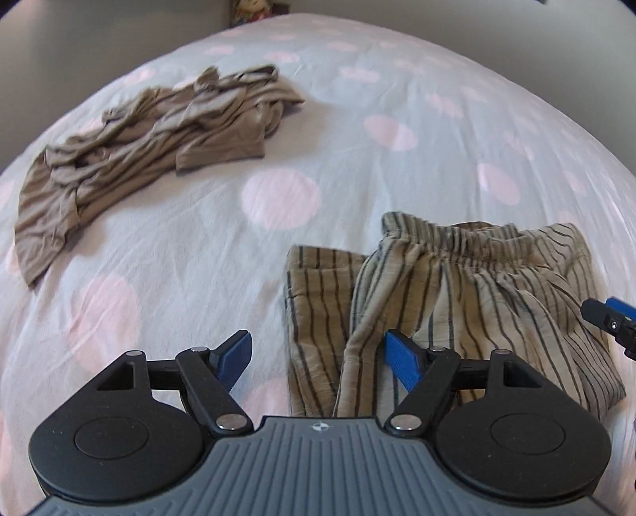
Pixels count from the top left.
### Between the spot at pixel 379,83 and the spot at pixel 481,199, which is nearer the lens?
the spot at pixel 481,199

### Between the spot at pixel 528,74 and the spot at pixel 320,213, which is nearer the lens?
the spot at pixel 320,213

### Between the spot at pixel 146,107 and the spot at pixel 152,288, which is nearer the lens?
the spot at pixel 152,288

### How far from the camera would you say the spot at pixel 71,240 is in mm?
194 mm

